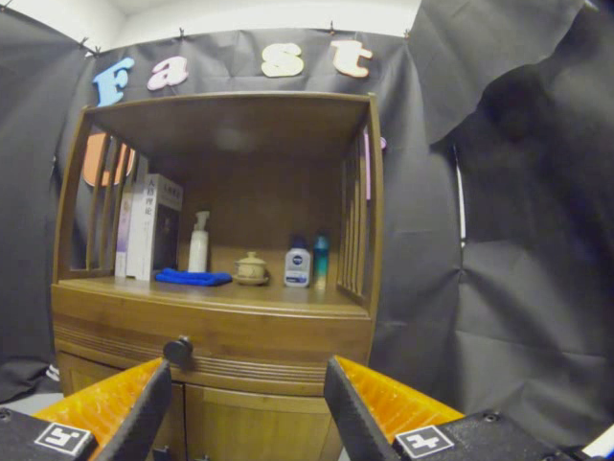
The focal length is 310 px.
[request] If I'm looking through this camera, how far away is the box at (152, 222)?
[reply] 61.1 cm
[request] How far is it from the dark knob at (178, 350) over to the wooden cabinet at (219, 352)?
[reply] 6.3 cm
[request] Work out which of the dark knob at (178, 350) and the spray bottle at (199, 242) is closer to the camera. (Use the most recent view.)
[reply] The dark knob
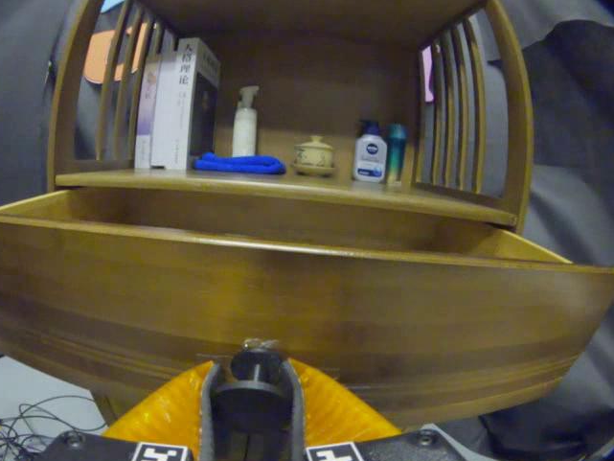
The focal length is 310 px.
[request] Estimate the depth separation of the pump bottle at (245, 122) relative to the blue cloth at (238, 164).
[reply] 7.1 cm
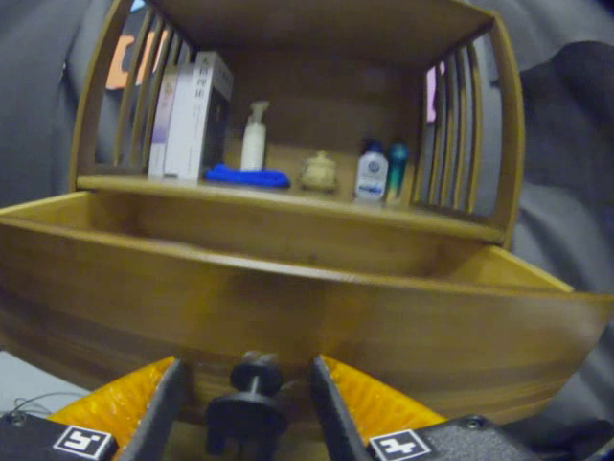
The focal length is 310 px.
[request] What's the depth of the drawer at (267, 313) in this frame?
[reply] 13.2 cm
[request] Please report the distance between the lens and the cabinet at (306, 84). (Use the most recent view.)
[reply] 61.0 cm
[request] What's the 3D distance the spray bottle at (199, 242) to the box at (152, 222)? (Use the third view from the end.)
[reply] 13.8 cm
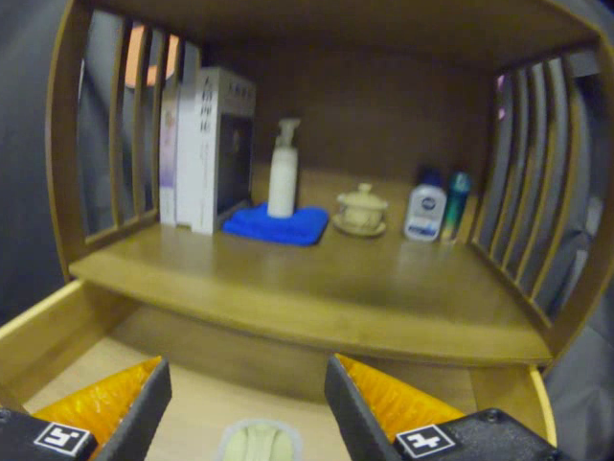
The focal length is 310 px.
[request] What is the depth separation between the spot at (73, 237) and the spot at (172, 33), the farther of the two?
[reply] 8.5 cm
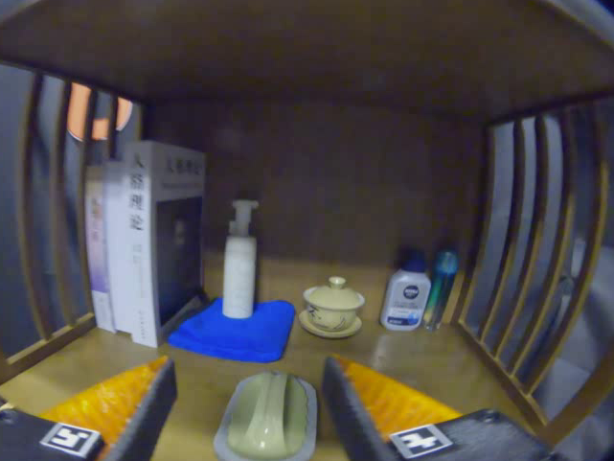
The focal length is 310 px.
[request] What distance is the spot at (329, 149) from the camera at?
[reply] 42.5 cm
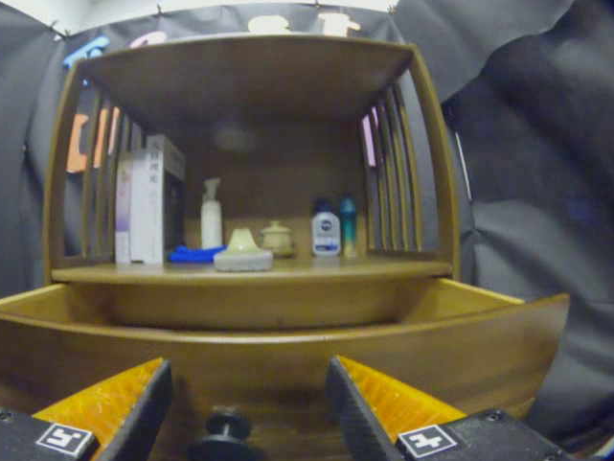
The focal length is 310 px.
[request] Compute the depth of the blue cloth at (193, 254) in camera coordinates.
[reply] 51.8 cm
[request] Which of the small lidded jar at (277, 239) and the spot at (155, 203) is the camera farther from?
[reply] The small lidded jar at (277, 239)
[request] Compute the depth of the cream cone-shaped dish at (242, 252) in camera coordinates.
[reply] 36.5 cm
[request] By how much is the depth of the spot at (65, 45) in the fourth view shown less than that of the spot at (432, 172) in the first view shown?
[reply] 84.4 cm
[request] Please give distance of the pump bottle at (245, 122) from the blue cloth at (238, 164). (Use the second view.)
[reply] 13.4 cm
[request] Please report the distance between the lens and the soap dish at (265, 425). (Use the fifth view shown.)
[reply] 16.1 cm
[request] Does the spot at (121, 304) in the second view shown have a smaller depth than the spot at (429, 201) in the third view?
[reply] Yes
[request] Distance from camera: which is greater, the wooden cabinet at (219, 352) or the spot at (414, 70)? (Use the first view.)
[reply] The spot at (414, 70)
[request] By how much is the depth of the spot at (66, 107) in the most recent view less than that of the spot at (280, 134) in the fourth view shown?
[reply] 18.8 cm
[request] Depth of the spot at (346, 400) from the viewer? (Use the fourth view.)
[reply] 11.0 cm
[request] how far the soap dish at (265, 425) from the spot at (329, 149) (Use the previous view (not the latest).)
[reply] 38.5 cm
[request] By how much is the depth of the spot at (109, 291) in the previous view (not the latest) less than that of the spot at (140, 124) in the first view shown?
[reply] 24.0 cm
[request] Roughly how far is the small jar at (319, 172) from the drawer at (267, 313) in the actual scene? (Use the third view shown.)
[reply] 47.3 cm
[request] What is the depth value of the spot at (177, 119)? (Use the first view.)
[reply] 54.0 cm
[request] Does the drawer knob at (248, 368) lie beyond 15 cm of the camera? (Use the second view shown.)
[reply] No
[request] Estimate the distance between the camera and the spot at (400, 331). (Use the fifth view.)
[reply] 42.3 cm
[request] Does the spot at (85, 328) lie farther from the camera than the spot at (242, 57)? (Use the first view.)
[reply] No
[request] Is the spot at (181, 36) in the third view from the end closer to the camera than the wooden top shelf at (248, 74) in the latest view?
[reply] Yes
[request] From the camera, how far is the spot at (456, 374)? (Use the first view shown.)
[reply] 79.5 cm
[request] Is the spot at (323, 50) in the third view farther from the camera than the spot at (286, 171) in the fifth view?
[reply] Yes
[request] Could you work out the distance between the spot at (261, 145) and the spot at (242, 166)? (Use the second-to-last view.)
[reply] 4.4 cm
